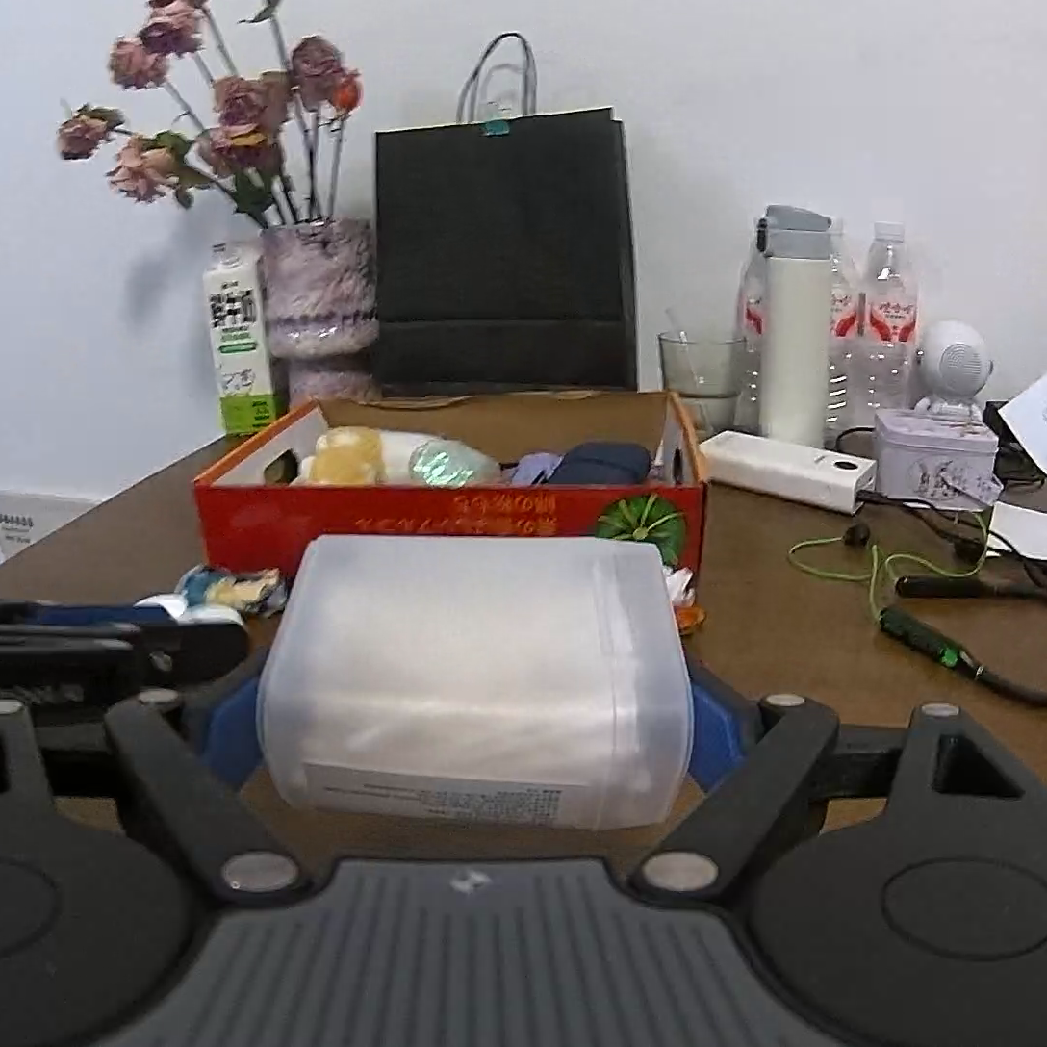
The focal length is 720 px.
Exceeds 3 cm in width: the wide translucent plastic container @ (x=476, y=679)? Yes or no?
yes
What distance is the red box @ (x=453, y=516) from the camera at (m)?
about 0.416 m
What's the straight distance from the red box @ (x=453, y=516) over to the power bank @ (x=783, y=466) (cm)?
about 28.0 cm
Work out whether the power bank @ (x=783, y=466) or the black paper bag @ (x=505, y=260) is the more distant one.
the black paper bag
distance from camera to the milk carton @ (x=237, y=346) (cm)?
about 78.4 cm
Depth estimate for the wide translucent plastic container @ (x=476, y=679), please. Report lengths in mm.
about 115 mm
